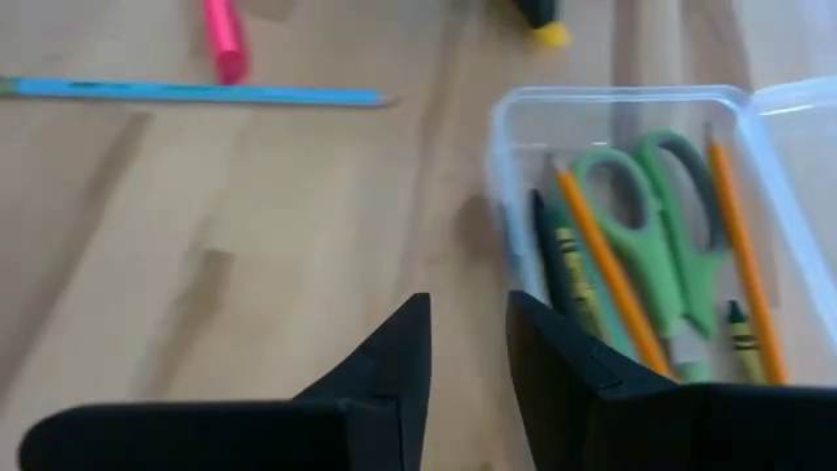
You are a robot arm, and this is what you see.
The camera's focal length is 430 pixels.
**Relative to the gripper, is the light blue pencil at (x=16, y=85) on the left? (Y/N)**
Y

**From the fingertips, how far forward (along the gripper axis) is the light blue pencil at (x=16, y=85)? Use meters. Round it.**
0.10

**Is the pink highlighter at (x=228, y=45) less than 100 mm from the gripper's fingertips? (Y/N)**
N

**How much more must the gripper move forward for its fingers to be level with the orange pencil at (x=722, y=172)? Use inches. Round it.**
4

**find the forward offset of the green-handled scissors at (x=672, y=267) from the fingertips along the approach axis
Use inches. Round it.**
3

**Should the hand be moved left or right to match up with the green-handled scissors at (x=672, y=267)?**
right

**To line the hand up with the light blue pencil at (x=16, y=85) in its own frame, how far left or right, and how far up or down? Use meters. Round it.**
left 0.19, up 0.05

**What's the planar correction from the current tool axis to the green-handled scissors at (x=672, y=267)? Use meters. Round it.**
right 0.10, down 0.02

